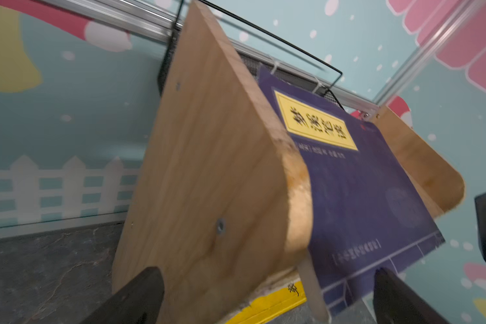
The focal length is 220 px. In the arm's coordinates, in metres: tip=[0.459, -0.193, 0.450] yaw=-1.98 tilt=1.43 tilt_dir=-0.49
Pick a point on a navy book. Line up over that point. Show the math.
Navy book: at (374, 227)
Where the gripper would land: (264, 282)
Gap right in the image ≈ 0.061 m
Gap up in the image ≈ 0.034 m
Image right, in the arm's axes = (cos(yaw), sin(yaw)) = (cos(-1.98), sin(-1.98)) = (-0.398, -0.917)
Image up, in the arm's axes = (-sin(yaw), cos(yaw)) = (0.917, -0.398)
Move = gap right · image right + gap up · image up = 0.061 · (-0.398, -0.917) + 0.034 · (0.917, -0.398) = (0.007, -0.069) m
Goal = tip + move = (0.459, -0.193) + (0.007, -0.069) = (0.466, -0.262) m
Distance to move = √(0.007² + (-0.069)²) = 0.069 m
Already lined up (within 0.02 m)? 0.069 ≥ 0.02, so no
